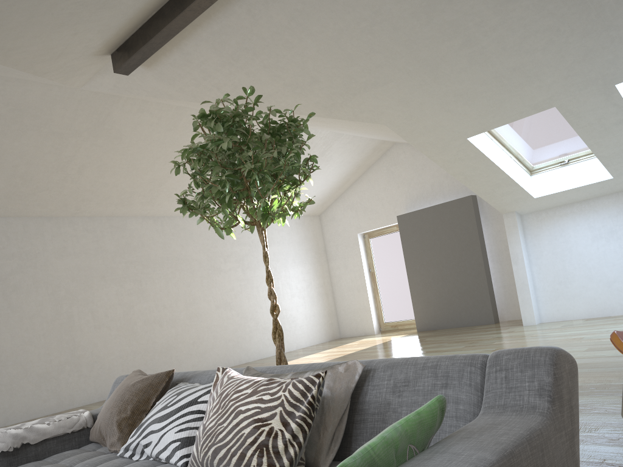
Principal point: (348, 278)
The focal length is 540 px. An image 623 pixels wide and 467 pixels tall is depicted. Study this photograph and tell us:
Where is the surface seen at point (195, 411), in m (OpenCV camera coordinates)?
(-0.59, 0.51, 2.08)

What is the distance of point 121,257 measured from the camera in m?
8.52

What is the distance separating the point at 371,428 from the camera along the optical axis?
5.55 feet

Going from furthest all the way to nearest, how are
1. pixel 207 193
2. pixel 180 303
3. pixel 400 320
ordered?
pixel 400 320 → pixel 180 303 → pixel 207 193

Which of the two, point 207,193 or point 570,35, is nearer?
point 207,193

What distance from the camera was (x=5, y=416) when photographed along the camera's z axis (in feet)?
23.1

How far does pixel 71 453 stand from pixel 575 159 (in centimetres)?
681

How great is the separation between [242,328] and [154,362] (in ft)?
6.05

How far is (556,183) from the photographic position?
739 centimetres

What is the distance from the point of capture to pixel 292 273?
11190mm

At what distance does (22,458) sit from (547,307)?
7133 millimetres

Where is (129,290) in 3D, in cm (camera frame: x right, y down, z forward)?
(-346, 19, 853)

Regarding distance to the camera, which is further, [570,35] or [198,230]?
[198,230]

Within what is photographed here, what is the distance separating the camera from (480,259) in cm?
925

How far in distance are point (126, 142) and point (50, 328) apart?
2.84 m

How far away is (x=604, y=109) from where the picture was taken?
5634mm

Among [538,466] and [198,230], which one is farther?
[198,230]

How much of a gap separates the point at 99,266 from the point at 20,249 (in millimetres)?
1091

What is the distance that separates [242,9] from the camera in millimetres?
4714

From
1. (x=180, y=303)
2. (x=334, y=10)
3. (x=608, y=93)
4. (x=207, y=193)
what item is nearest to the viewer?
(x=207, y=193)

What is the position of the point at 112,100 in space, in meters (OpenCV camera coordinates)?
(-2.79, -2.10, 6.36)

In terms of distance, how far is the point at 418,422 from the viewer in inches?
47.8

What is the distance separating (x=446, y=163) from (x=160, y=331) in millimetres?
5274
